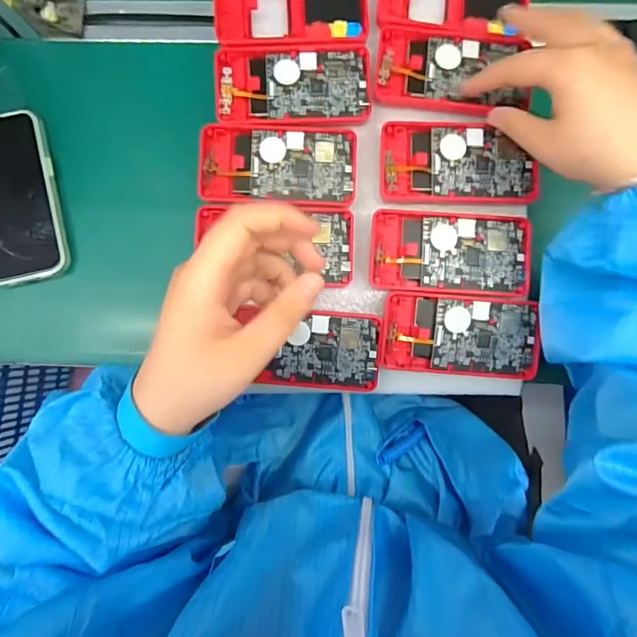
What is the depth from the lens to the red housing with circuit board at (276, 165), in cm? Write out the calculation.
Edges: (198, 163), (356, 170)
Actual span parallel to the image plane ~ 12.5 cm
Apparent span = sqrt((356 - 198)**2 + (170 - 163)**2) = 158 px
Focal length ~ 440 px
Distance from the camera = focal length * actual span / apparent span = 440 * 12.5 / 158 = 34.8 cm
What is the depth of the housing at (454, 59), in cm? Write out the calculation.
Edges: (375, 71), (529, 90)
Actual span parallel to the image plane ~ 12.3 cm
Apparent span = sqrt((529 - 375)**2 + (90 - 71)**2) = 155 px
Distance from the camera = focal length * actual span / apparent span = 440 * 12.3 / 155 = 34.9 cm
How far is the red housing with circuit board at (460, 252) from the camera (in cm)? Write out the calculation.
Edges: (370, 248), (530, 257)
Actual span parallel to the image plane ~ 12.3 cm
Apparent span = sqrt((530 - 370)**2 + (257 - 248)**2) = 160 px
Distance from the camera = focal length * actual span / apparent span = 440 * 12.3 / 160 = 33.8 cm
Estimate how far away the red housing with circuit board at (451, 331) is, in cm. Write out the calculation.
Edges: (383, 330), (540, 343)
Actual span parallel to the image plane ~ 12.3 cm
Apparent span = sqrt((540 - 383)**2 + (343 - 330)**2) = 158 px
Distance from the camera = focal length * actual span / apparent span = 440 * 12.3 / 158 = 34.3 cm
